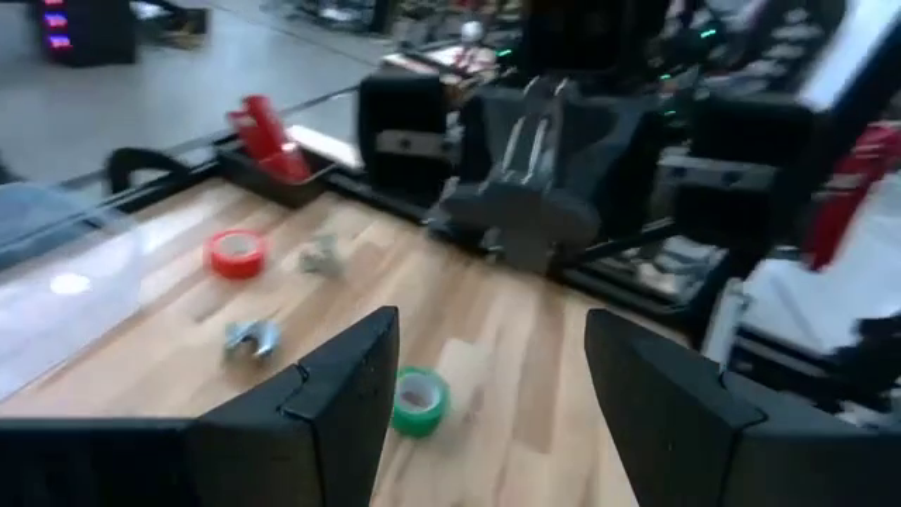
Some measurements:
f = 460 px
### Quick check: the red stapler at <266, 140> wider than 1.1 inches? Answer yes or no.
Yes

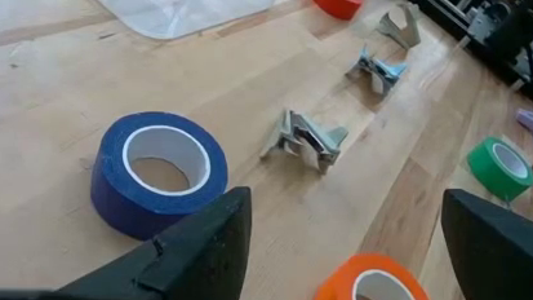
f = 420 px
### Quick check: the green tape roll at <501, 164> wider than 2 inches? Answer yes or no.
Yes

